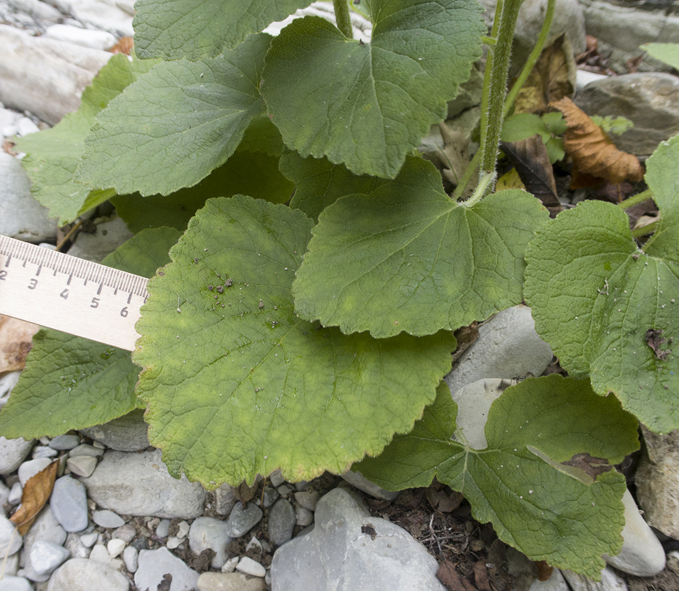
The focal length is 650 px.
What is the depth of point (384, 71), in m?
0.186
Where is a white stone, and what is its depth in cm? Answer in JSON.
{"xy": [502, 350], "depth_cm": 24.0}
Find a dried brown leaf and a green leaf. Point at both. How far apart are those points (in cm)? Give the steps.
Dried brown leaf: pixel (595, 148), depth ≈ 28.9 cm
Green leaf: pixel (266, 359), depth ≈ 20.1 cm
Offset across the image ≈ 16.0 cm
Depth offset = 28.9 - 20.1 = 8.8 cm
Total distance = sqrt(offset across the image^2 + depth offset^2) = sqrt(16.0^2 + 8.8^2) = 18.3 cm
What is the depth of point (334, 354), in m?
0.204
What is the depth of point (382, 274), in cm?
19.8
